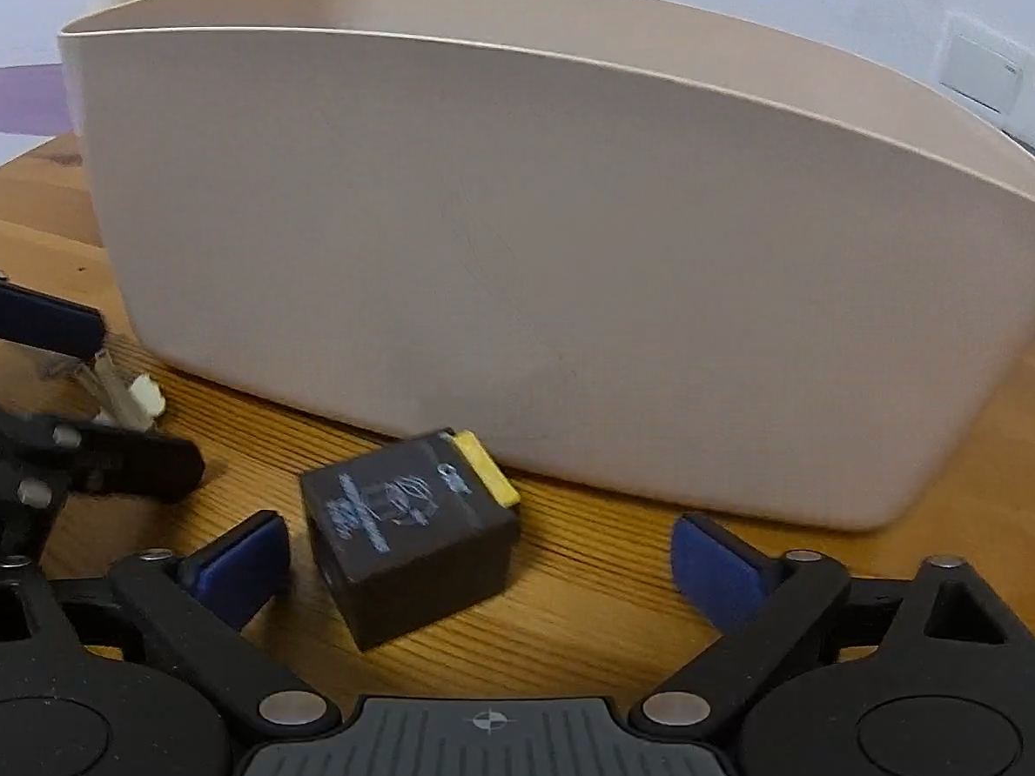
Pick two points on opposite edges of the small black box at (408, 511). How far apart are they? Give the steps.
Physical size ≈ 4.3 cm
Edge pixels: (383, 448), (450, 613)
Size in the image = √((450 - 383)² + (613 - 448)²) = 178 px
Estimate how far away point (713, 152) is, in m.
0.108
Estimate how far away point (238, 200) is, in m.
0.144
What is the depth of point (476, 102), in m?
0.113
